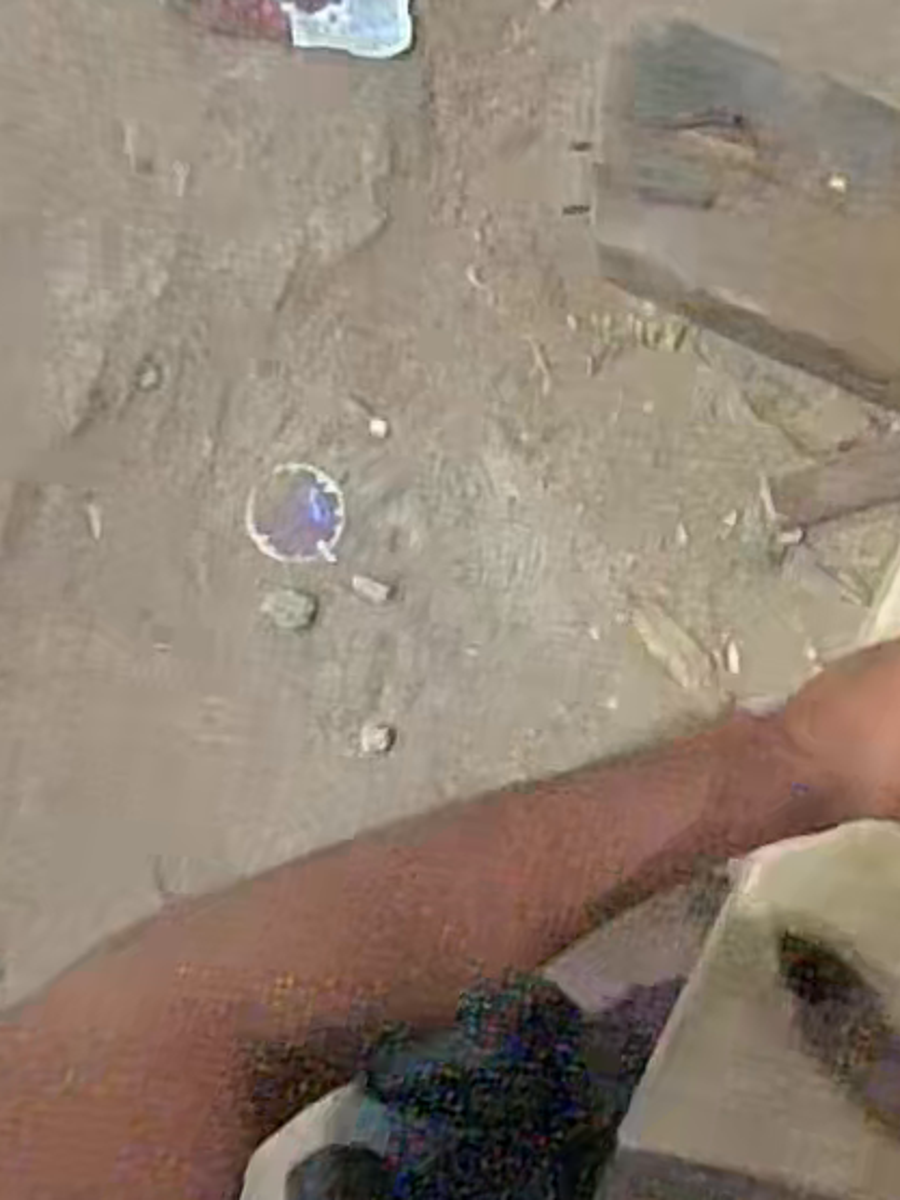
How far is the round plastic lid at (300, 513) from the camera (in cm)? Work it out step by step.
Edges: (243, 513), (346, 513)
Physical span ≈ 5.8 cm
Apparent span = 346 - 243 = 103 px
Focal length ≈ 1270 px
Depth = focal length · physical span / apparent span = 1270 · 5.8 / 103 = 71.5 cm
